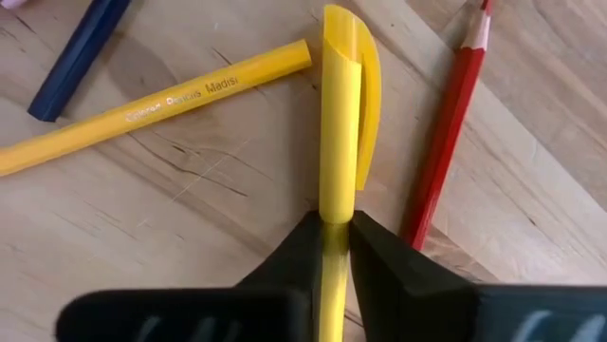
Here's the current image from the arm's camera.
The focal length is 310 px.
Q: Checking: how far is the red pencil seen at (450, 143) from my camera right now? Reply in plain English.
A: From the lens, the red pencil seen at (450, 143) is about 9.8 centimeters away.
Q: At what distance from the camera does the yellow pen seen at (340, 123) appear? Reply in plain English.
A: From the viewpoint of this photo, the yellow pen seen at (340, 123) is 8.9 centimeters away.
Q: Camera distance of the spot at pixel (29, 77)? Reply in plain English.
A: Seen from the camera, the spot at pixel (29, 77) lies at a depth of 8.9 centimeters.
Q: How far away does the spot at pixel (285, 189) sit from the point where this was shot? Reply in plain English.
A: Looking through the camera, the spot at pixel (285, 189) is about 10.4 centimeters away.
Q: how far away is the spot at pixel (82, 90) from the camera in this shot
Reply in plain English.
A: The spot at pixel (82, 90) appears at a camera distance of 9.1 centimeters.
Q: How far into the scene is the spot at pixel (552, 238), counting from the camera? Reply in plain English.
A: Looking through the camera, the spot at pixel (552, 238) is about 11.5 centimeters away.
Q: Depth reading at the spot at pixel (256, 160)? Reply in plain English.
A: The camera sees the spot at pixel (256, 160) at a depth of 10.0 centimeters.
